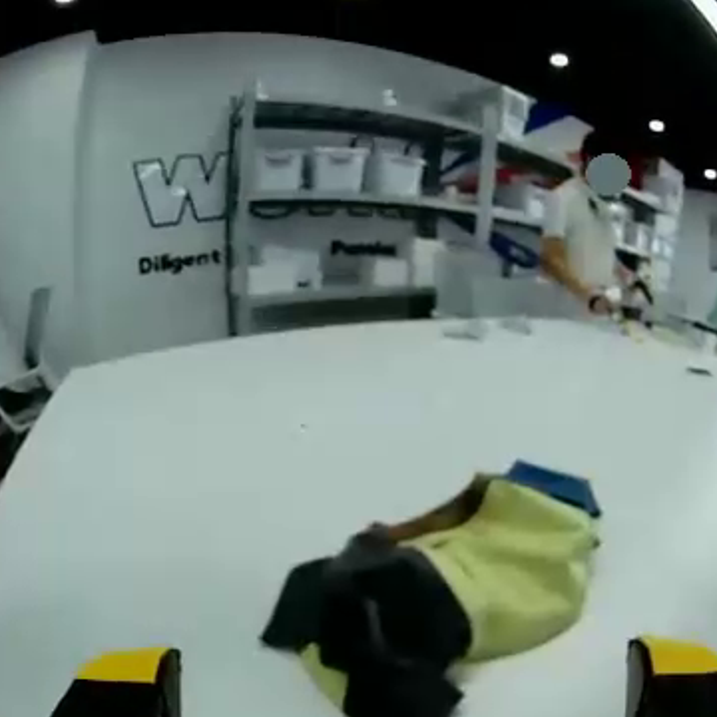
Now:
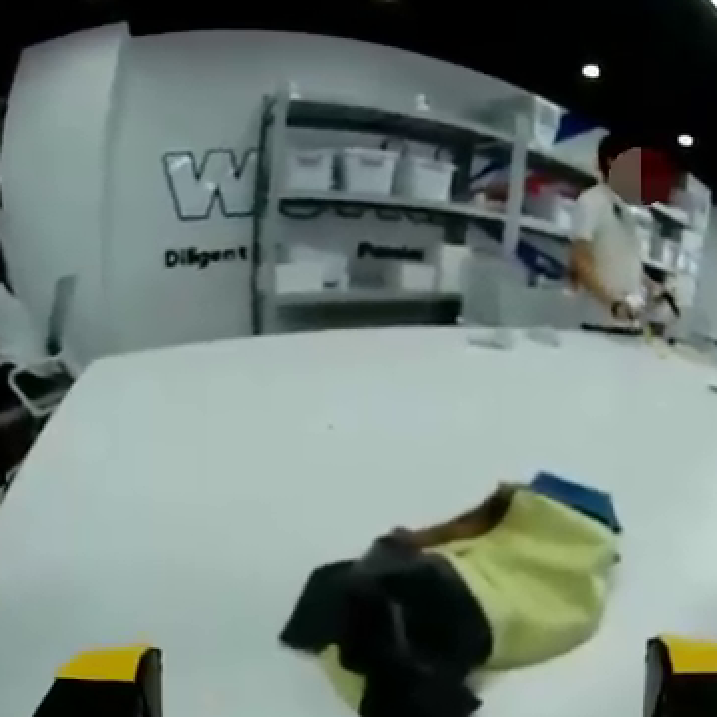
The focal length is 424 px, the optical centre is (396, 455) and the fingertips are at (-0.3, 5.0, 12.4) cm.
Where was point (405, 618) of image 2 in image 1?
[380, 614]
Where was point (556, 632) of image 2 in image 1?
[536, 620]
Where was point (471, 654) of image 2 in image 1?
[449, 647]
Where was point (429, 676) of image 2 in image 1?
[409, 670]
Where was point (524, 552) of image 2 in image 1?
[501, 542]
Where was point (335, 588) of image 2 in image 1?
[312, 587]
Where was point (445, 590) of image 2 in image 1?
[421, 584]
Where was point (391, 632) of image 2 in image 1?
[367, 629]
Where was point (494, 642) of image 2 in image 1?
[474, 634]
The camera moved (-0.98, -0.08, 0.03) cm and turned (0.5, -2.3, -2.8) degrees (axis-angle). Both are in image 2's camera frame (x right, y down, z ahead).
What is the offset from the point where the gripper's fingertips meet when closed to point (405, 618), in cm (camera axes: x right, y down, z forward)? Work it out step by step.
Same point in image 1: (380, 614)
Lens distortion: too large to triangulate
Depth ≈ 24.9 cm
Right of the camera ≈ 0.6 cm
Down from the camera ≈ 10.1 cm
From the fingertips = (right, down, depth) − fingertips = (0.6, 10.1, 24.9) − (-0.3, 5.0, 12.4) = (0.9, 5.1, 12.5) cm
Is that point where the fingertips would close? no
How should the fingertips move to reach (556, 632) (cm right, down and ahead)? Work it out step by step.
Same point in image 1: (536, 620)
Lens distortion: too large to triangulate
Depth ≈ 28.7 cm
Right of the camera ≈ 12.2 cm
Down from the camera ≈ 13.5 cm
From the fingertips = (right, down, depth) − fingertips = (12.2, 13.5, 28.7) − (-0.3, 5.0, 12.4) = (12.5, 8.5, 16.3) cm
Is that point where the fingertips would close? no
